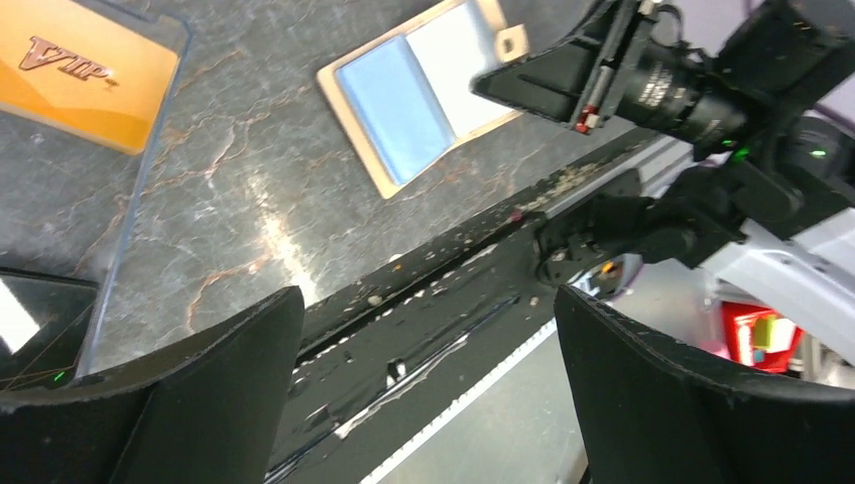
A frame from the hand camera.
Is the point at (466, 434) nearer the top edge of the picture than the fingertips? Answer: No
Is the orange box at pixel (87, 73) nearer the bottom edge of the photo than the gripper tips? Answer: No
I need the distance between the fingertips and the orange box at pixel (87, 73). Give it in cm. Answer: Roughly 19.3 centimetres
